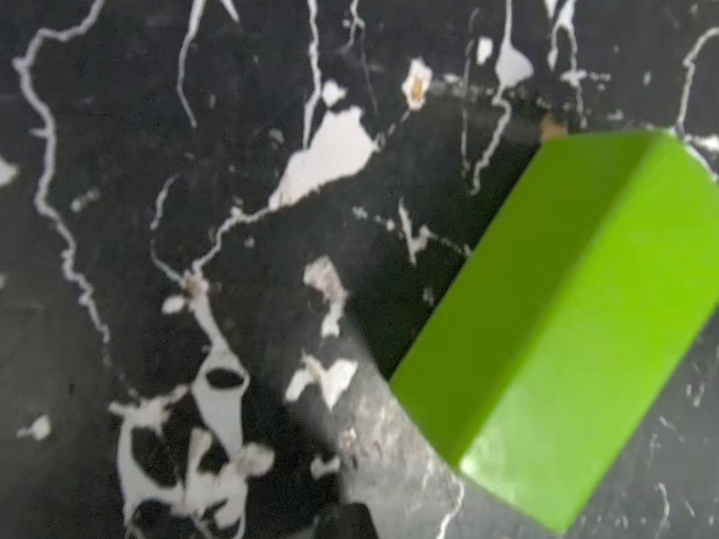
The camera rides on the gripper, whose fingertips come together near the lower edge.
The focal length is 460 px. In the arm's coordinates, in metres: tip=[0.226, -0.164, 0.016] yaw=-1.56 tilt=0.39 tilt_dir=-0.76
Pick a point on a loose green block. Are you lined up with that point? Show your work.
Loose green block: at (573, 333)
Going straight down, the gripper lands at: (339, 511)
Gap right in the image ~ 0.030 m
Gap up in the image ~ 0.045 m
Image right, in the arm's axes = (cos(yaw), sin(yaw)) = (cos(-1.56), sin(-1.56)) = (0.011, -1.000)
Image up, in the arm's axes = (-sin(yaw), cos(yaw)) = (1.000, 0.011)
Move = gap right * image right + gap up * image up = 0.030 * (0.011, -1.000) + 0.045 * (1.000, 0.011) = (0.045, -0.030) m
Target = tip + move = (0.226, -0.164) + (0.045, -0.030) = (0.271, -0.194) m
Distance to move = sqrt(0.045**2 + (-0.030)**2) = 0.054 m
Lined up (within 0.02 m)? 0.054 >= 0.02, so no
